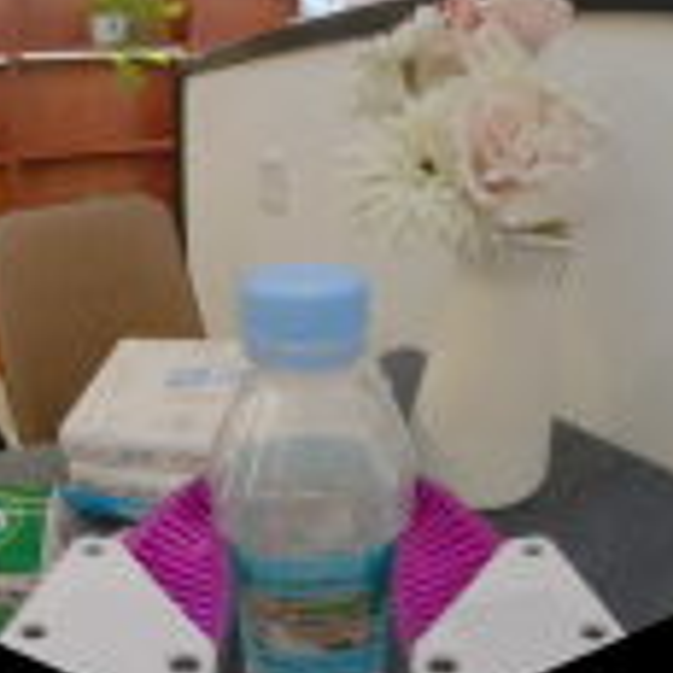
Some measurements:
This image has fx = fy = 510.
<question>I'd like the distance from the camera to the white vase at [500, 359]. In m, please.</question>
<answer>0.329 meters</answer>
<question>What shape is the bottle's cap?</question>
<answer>The cap is a short, round cylinder with a flat top.</answer>
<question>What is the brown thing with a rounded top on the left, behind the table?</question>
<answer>The back of a chair</answer>
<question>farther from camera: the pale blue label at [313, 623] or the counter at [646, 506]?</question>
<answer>the counter</answer>
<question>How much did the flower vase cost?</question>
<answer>The photo can't tell me what the vase cost.</answer>
